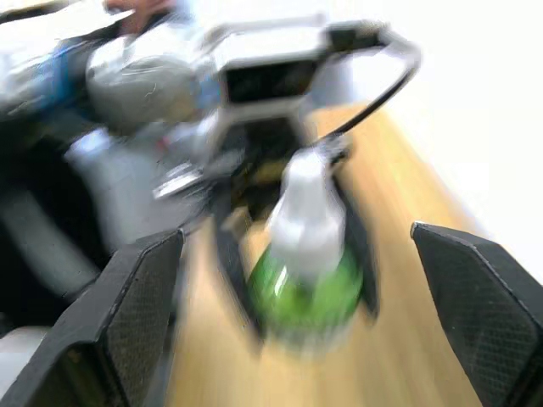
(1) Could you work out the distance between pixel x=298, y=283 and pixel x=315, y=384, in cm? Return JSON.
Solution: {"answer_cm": 16.8}
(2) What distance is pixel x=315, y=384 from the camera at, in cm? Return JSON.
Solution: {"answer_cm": 24.9}
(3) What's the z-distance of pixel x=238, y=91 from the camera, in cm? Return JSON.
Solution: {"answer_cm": 14.4}
